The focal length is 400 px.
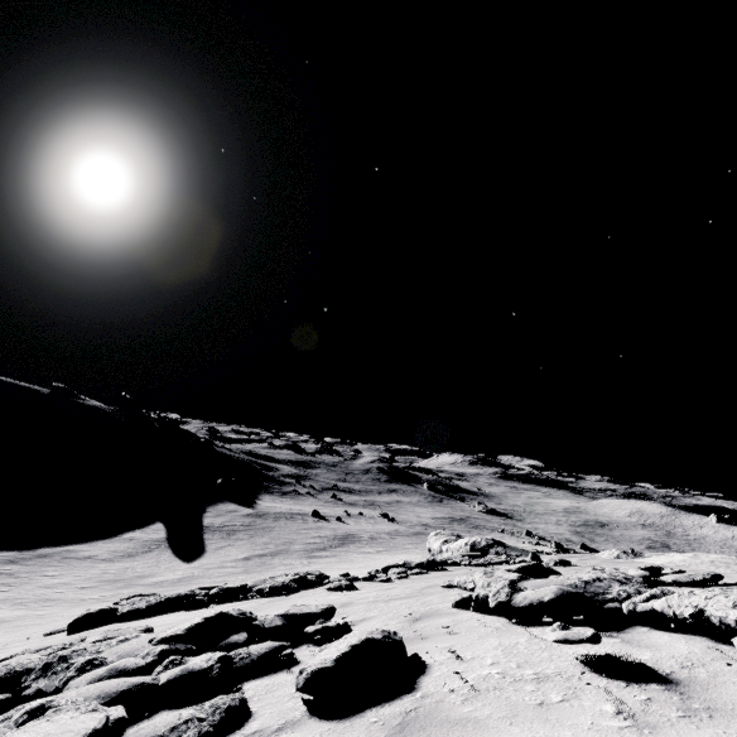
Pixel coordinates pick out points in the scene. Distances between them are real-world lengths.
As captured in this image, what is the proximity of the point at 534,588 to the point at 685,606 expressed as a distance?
2016 millimetres

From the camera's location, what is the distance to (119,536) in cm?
4529

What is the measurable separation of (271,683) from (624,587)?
512 cm

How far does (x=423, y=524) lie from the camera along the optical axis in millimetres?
74023

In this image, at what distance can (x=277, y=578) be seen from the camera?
14.3 m

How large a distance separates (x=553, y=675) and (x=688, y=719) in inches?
43.2

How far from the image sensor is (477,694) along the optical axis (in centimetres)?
328

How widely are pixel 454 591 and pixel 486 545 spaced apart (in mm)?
19705

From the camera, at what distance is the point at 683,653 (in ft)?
13.4

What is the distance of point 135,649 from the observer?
18.3ft

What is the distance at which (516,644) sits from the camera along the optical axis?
461cm

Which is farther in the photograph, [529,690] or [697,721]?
[529,690]

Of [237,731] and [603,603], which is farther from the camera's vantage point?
[603,603]

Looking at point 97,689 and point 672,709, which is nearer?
point 672,709

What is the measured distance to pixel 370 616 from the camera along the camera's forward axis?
7.30 meters

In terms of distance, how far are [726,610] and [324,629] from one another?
16.2 feet

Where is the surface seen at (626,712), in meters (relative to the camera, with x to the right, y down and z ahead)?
(1.85, 2.50, 2.84)

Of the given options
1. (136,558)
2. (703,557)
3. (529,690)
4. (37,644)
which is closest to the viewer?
(529,690)

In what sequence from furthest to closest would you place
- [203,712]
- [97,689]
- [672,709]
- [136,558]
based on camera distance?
[136,558]
[97,689]
[203,712]
[672,709]

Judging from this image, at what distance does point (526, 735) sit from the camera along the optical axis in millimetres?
2569

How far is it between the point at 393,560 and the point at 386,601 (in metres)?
31.2

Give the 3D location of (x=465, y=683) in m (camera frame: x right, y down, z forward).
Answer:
(0.84, 2.79, 3.43)

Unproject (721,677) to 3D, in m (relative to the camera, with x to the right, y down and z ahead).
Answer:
(3.02, 2.69, 3.42)
